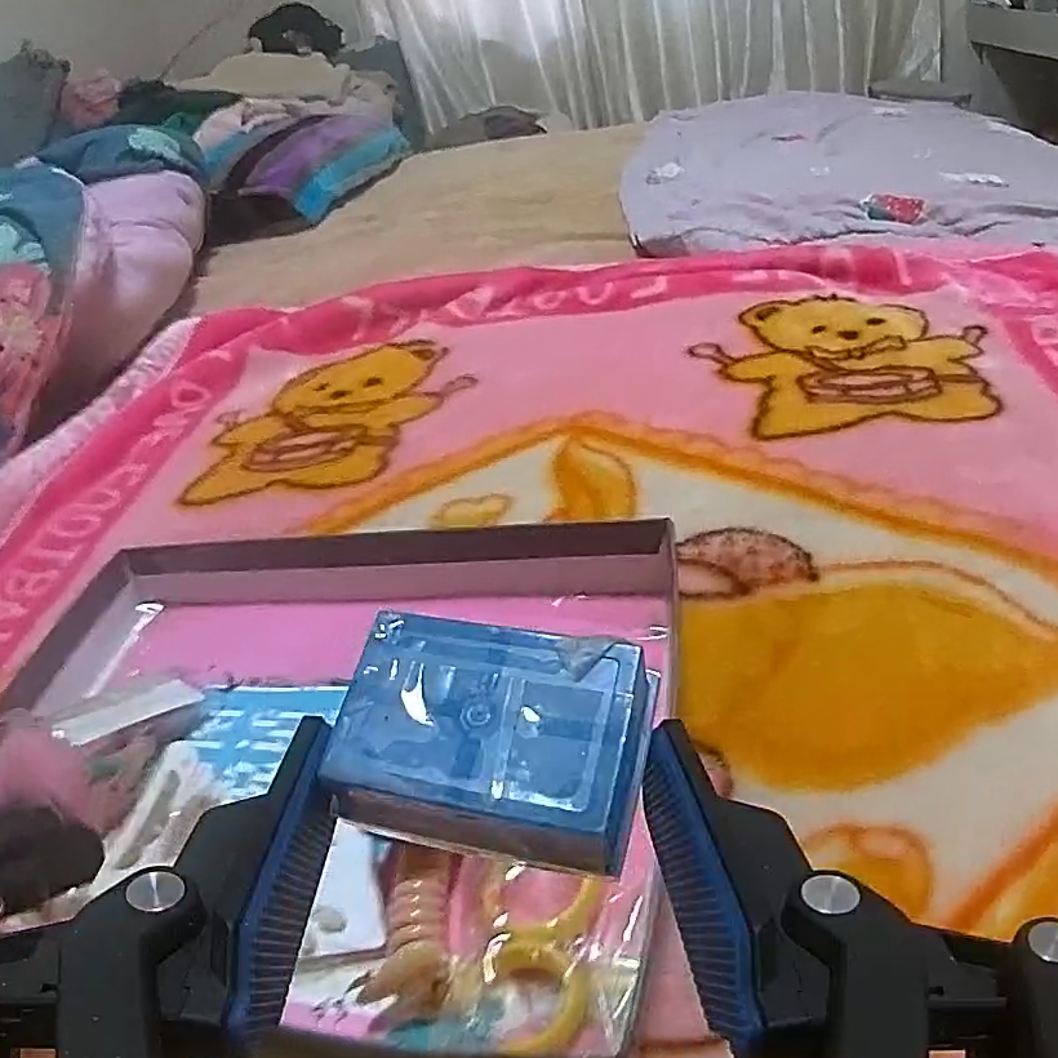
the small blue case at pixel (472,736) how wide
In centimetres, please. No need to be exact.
4 centimetres
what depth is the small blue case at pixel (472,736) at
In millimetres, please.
102 millimetres
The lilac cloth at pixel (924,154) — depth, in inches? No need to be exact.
36 inches
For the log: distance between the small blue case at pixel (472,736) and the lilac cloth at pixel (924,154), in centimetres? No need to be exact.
120 centimetres
